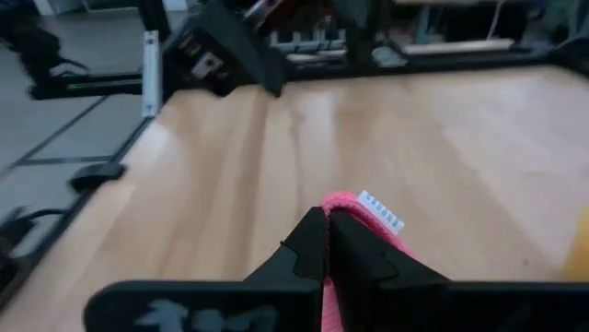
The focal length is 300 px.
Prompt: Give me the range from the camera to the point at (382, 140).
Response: Approximately 37.7 cm.

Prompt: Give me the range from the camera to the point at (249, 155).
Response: Approximately 36.7 cm.

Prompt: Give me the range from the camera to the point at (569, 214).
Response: Approximately 26.4 cm.

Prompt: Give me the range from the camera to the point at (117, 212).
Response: Approximately 29.8 cm.

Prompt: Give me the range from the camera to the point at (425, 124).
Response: Approximately 40.5 cm.

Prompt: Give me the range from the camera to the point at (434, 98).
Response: Approximately 46.5 cm.

